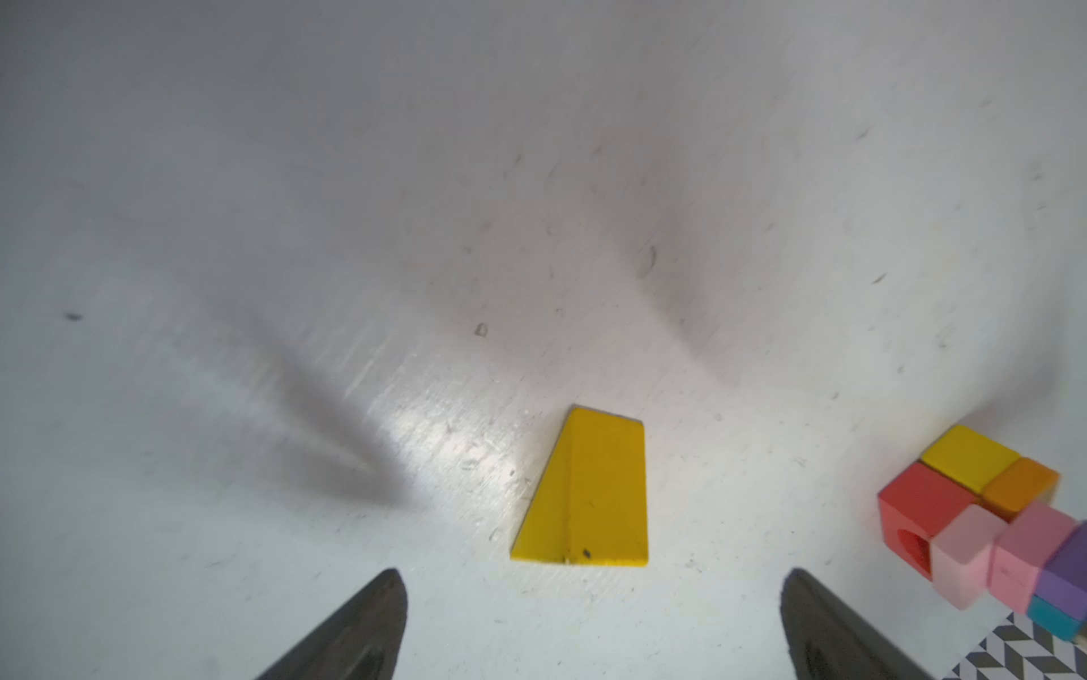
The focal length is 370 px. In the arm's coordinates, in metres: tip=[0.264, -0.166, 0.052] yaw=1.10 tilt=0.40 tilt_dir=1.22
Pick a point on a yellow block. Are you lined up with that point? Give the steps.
Yellow block: at (586, 520)
Going straight down, the gripper lands at: (565, 548)
Gap right in the image: about 0.008 m
Gap up in the image: about 0.005 m
Image right, in the arm's axes = (cos(yaw), sin(yaw)) = (cos(1.10), sin(1.10)) = (0.454, 0.891)
Image up, in the arm's axes = (-sin(yaw), cos(yaw)) = (-0.891, 0.454)
Move = gap right * image right + gap up * image up = 0.008 * (0.454, 0.891) + 0.005 * (-0.891, 0.454) = (-0.001, 0.009) m
New position = tip + move = (0.264, -0.166) + (-0.001, 0.009) = (0.263, -0.157) m
Length of the move = sqrt((-0.001)^2 + 0.009^2) = 0.009 m
Lined up (within 0.02 m)? 0.009 < 0.02, so yes
